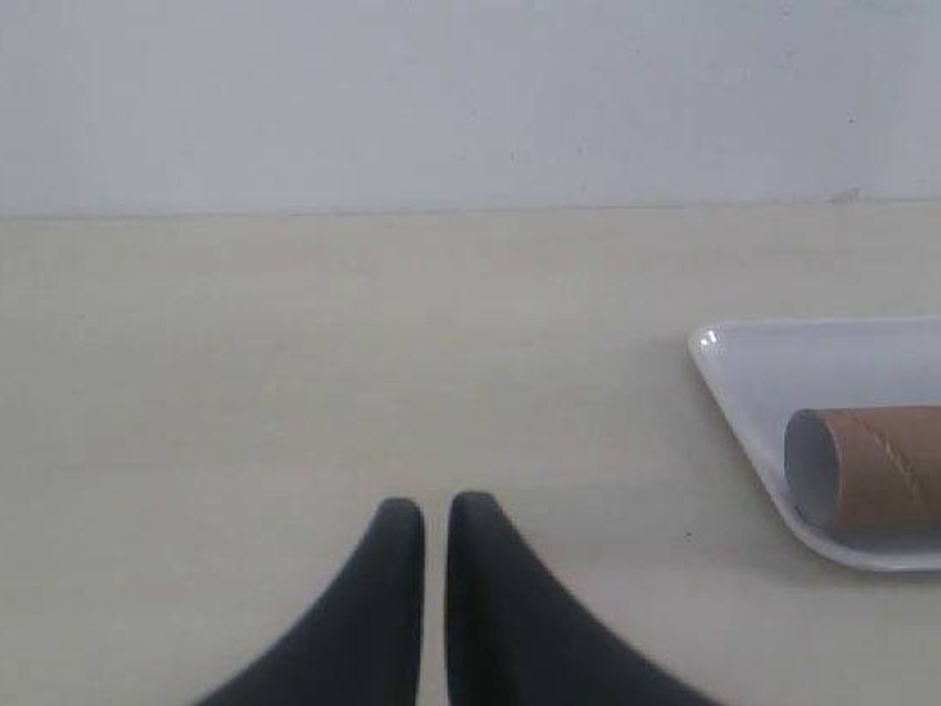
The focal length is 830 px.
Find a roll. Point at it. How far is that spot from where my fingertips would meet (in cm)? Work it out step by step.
Where the fingertips would meet: pixel (447, 593), depth ≈ 12.0 cm
Roll: pixel (902, 463), depth ≈ 34.0 cm
Ahead = object depth − fingertip depth = 34.0 − 12.0 = 22.0 cm
Right of the fingertips ≈ 18.6 cm
Down from the fingertips ≈ 0.6 cm
Distance = √(ahead² + right² + down²) = √(22.0² + 18.6² + 0.6²) = 28.8 cm
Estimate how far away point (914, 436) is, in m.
0.345
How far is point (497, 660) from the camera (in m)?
0.075
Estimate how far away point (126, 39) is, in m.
0.593
